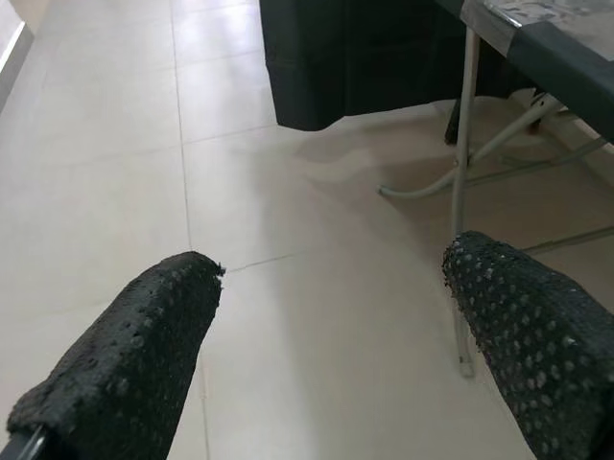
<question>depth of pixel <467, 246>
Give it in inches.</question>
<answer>It's about 3.8 inches away.</answer>
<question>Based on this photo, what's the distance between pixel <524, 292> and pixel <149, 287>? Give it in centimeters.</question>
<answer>About 7.4 centimeters apart.</answer>
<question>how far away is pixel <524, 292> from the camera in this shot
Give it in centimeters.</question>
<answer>7.4 centimeters, roughly.</answer>
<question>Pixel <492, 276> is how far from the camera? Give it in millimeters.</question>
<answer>83 millimeters.</answer>
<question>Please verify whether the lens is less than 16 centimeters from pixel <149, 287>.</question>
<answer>Yes</answer>
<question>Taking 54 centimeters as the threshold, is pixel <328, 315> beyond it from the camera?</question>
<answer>Yes</answer>
